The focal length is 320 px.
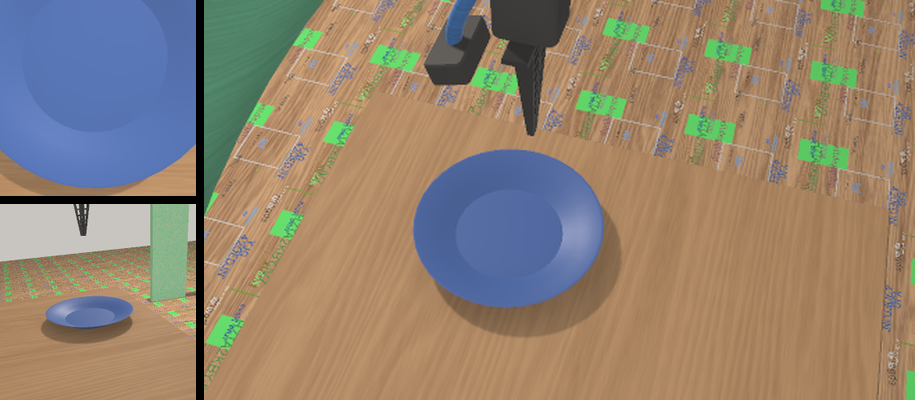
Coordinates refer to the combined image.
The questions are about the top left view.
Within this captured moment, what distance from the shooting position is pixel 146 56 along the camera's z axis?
26.5cm

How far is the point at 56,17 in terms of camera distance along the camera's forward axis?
25.6cm

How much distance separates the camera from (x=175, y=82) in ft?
0.88

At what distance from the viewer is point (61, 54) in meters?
0.26

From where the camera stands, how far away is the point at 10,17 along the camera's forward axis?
0.815ft

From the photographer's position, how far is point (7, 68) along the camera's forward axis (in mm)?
258

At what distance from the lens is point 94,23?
0.846ft
